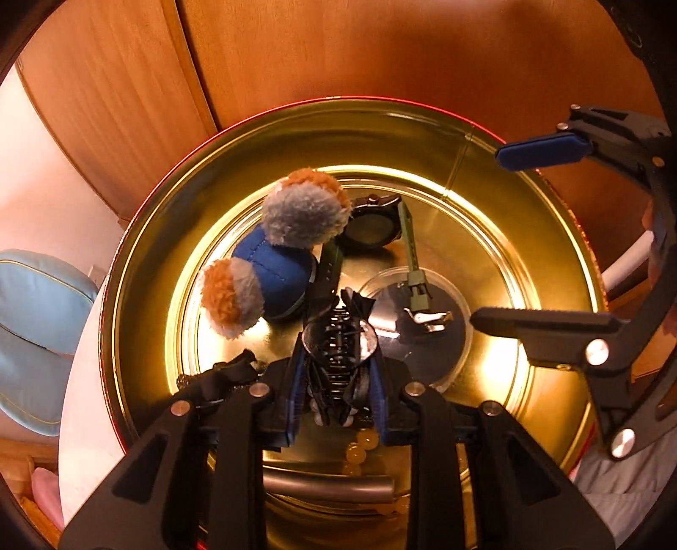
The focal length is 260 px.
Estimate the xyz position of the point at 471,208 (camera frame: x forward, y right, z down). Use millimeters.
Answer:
(189, 112, -57)

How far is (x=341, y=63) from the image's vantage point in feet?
0.582

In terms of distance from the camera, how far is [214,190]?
15.4cm

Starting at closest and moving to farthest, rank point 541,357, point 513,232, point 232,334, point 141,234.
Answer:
point 541,357
point 232,334
point 141,234
point 513,232

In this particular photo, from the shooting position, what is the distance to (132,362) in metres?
0.099

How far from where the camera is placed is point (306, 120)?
154 mm

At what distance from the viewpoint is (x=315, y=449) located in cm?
13.3

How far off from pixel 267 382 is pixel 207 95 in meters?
0.342

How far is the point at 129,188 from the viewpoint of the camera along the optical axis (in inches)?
19.18

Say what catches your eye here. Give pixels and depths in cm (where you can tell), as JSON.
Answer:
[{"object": "grey tube", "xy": [331, 486], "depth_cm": 10.2}, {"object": "round red tin", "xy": [381, 105], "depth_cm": 14.8}, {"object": "blue pom-pom hair tie", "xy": [274, 270]}, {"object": "yellow bead bracelet", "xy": [360, 448]}, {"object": "clear round disc", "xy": [423, 337]}]

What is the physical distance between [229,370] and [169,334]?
2.72 inches

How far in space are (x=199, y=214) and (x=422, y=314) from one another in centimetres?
14.8

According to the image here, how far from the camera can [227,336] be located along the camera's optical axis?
96 mm

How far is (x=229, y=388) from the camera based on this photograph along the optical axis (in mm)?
99

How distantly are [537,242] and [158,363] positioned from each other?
0.842 ft

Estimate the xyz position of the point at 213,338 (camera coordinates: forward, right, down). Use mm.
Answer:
(160, -84, 41)

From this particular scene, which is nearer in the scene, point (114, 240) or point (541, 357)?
point (541, 357)

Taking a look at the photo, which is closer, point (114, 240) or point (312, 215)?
point (312, 215)
